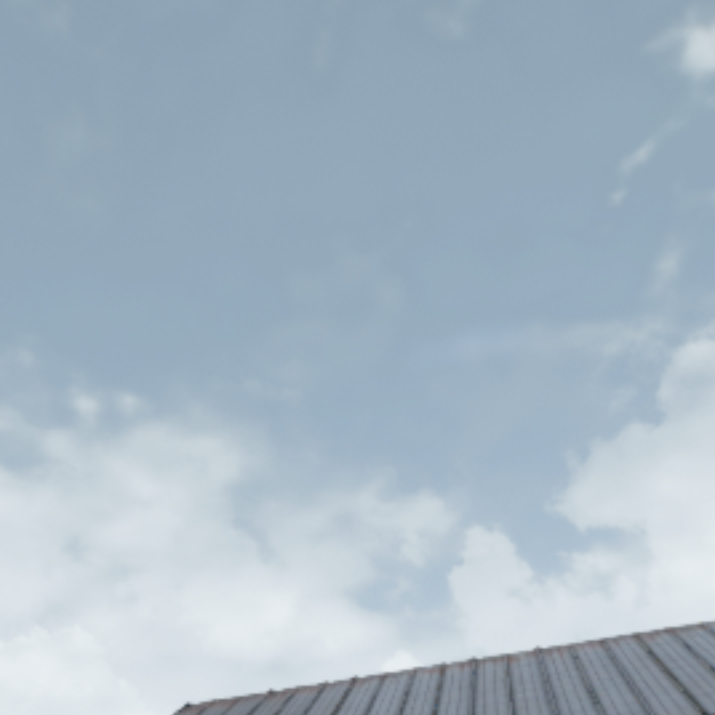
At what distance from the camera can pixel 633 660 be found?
33.2m

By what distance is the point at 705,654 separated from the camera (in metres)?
32.1

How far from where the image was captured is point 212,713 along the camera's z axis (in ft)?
123

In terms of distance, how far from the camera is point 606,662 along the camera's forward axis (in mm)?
33557
